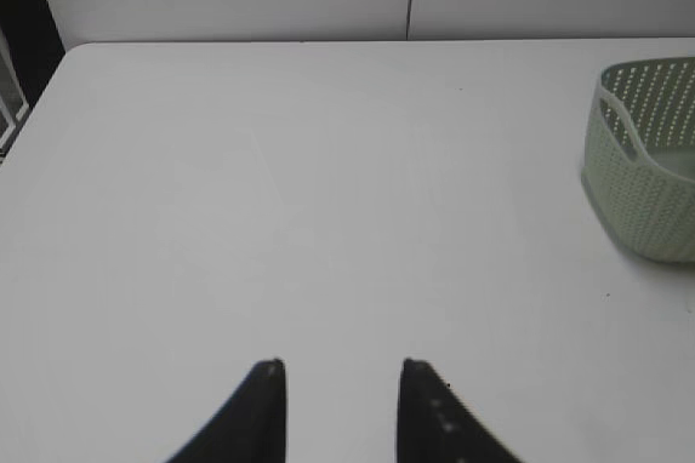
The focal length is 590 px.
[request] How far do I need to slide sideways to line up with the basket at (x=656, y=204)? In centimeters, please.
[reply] Right 21.1 centimeters.
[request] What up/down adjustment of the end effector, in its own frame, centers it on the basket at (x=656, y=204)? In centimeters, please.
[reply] Down 4.2 centimeters.
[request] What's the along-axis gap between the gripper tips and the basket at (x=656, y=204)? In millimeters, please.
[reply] Roughly 280 millimeters.
